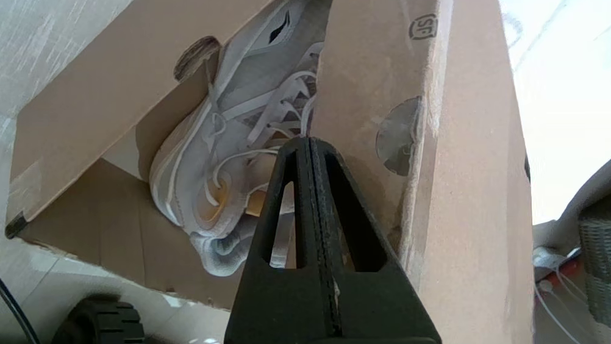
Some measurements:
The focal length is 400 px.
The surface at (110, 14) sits 10.0 in from the camera.
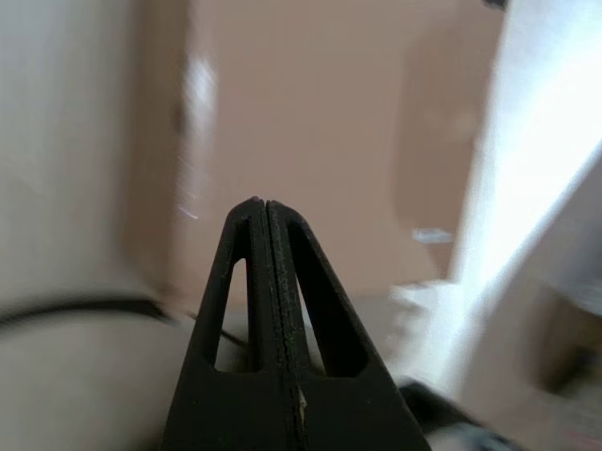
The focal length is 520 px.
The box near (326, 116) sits 18.9 in from the camera.
